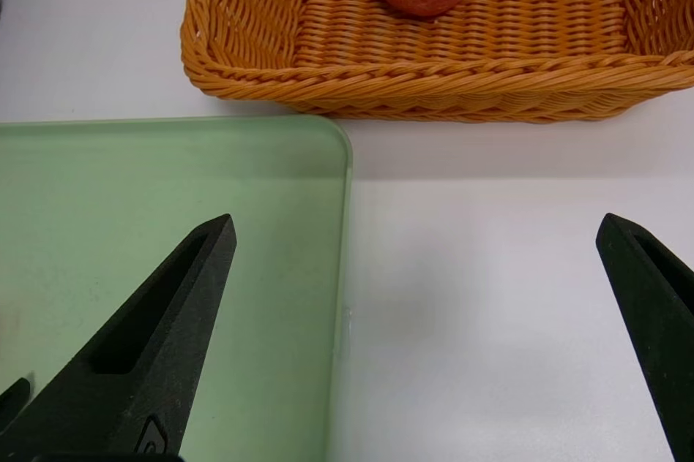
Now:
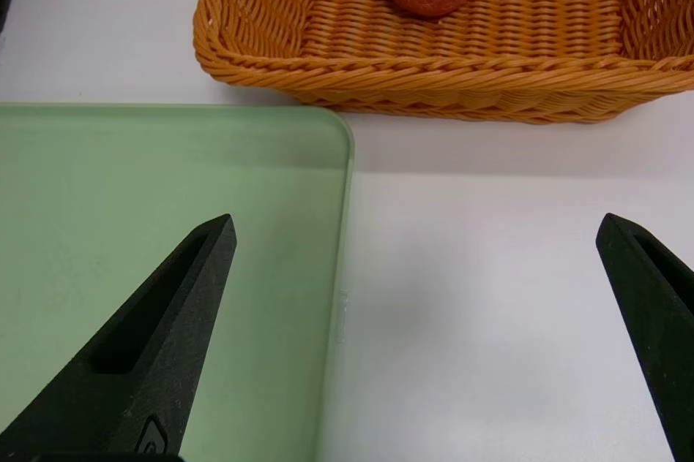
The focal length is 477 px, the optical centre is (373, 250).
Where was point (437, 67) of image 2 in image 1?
[434, 72]
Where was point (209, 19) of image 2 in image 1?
[196, 31]
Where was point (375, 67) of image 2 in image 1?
[370, 74]
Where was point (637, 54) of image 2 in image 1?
[643, 46]
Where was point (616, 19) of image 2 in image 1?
[618, 10]
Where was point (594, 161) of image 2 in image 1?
[601, 159]
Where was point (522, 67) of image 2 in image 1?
[523, 68]
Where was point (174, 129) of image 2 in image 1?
[168, 143]
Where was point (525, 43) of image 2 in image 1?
[525, 40]
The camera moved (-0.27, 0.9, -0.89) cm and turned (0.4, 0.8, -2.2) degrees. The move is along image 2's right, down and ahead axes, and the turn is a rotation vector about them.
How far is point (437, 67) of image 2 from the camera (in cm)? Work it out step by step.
In image 1: (434, 72)
Lens distortion: small
Without the rotation = (434, 72) rotated by (-0.4, -0.8, 2.2) degrees = (434, 78)
Shift in y = 78 - 67 = 11 px
Pixels from centre = 78 - 250 = -172 px
Depth = (focal length · move down - pixels from centre · move ahead) / shift = (477 · 0.9 - (-172) · (-0.89)) / 11 = (429.3 - 153.08) / 11 = 276.22 / 11 = 25.1 cm
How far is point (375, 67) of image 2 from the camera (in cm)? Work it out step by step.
In image 1: (370, 74)
Lens distortion: small
Without the rotation = (370, 74) rotated by (-0.4, -0.8, 2.2) degrees = (370, 78)
Shift in y = 78 - 67 = 11 px
Pixels from centre = 78 - 250 = -172 px
Depth = (focal length · move down - pixels from centre · move ahead) / shift = (477 · 0.9 - (-172) · (-0.89)) / 11 = (429.3 - 153.08) / 11 = 276.22 / 11 = 25.1 cm
